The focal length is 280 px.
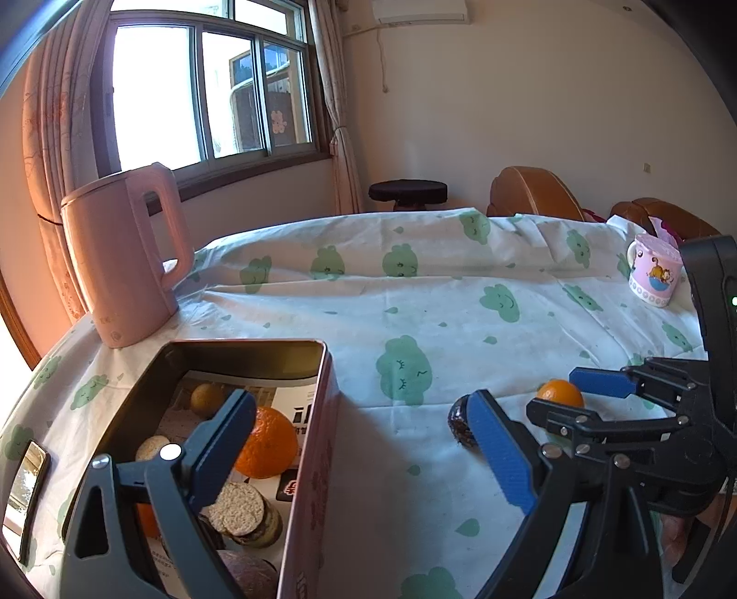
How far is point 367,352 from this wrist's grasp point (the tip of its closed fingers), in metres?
0.110

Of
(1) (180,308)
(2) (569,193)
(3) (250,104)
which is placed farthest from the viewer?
(3) (250,104)

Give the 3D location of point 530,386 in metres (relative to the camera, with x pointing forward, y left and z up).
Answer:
(0.187, -0.134, -0.056)

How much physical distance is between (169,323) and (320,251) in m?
0.227

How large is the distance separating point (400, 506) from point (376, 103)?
8.779 ft

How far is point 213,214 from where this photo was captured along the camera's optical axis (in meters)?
1.159

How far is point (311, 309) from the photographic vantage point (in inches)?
11.67

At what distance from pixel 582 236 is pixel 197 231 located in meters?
1.364

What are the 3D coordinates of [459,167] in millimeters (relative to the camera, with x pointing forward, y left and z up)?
(2077, -853, 1270)

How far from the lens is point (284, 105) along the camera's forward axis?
1583 millimetres

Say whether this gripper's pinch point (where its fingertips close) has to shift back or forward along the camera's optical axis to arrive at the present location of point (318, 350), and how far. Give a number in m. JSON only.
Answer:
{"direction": "forward", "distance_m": 0.063}

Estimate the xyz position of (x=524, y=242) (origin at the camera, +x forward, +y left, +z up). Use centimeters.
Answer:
(33.2, -22.6, 10.1)

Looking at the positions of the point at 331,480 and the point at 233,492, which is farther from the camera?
the point at 331,480

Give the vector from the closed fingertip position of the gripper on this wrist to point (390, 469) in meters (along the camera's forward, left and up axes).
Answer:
(0.021, -0.018, -0.059)

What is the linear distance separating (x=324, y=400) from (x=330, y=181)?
2290 mm

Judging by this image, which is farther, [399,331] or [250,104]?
[250,104]

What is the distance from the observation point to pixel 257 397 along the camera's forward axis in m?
0.206

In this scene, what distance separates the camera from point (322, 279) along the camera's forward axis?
1.113ft

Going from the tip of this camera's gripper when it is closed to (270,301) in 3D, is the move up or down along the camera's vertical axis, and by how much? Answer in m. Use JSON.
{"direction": "up", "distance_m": 0.051}

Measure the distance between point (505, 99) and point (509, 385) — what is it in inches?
99.61

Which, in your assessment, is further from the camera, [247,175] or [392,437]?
[247,175]

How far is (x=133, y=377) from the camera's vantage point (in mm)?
227

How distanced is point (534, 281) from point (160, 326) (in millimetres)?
499

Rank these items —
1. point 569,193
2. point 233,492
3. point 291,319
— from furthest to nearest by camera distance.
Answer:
point 569,193 → point 291,319 → point 233,492

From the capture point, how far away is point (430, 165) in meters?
2.157

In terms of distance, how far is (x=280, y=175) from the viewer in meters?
1.566

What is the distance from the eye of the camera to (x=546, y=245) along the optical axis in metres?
0.331
